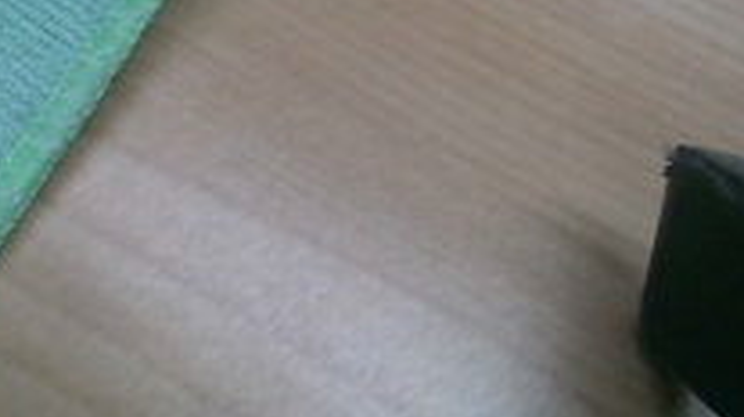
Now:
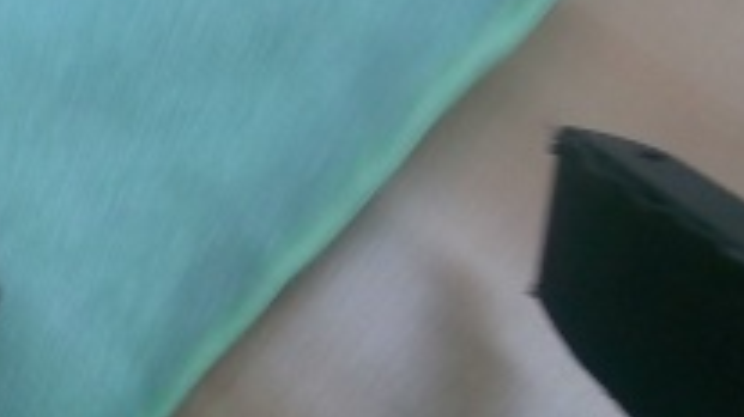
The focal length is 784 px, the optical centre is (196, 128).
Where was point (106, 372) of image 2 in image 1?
out of view
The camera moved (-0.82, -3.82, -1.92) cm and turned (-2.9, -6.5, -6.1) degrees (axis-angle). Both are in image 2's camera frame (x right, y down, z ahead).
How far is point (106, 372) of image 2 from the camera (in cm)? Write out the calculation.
Match in image 1: out of view, so can't triangulate
Depth ≈ 12.6 cm
